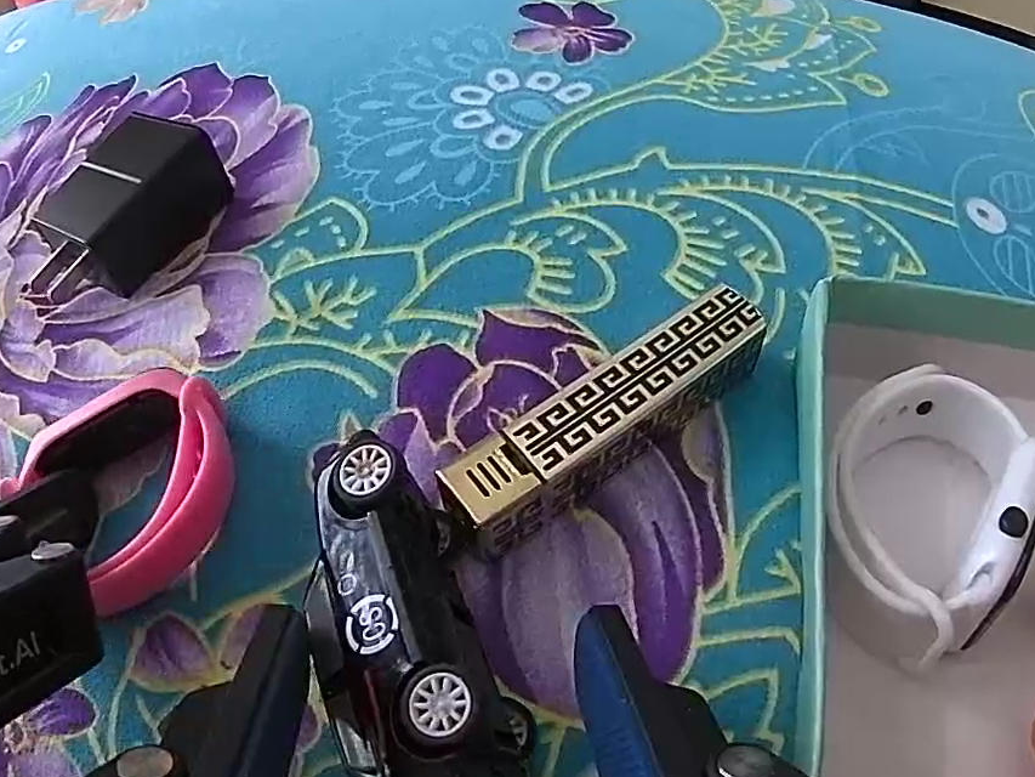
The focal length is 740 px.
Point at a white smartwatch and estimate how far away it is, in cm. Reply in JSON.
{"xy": [943, 523], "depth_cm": 13.2}
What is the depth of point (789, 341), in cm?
16.6
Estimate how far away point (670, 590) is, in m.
0.140
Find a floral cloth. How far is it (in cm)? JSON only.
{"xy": [561, 183], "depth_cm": 20.0}
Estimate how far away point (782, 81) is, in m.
0.212
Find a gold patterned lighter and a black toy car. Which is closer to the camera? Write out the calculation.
Gold patterned lighter: at (621, 390), depth ≈ 14.5 cm
Black toy car: at (409, 633), depth ≈ 11.3 cm
Compare the depths: 11.3 < 14.5
Closer to the camera: black toy car
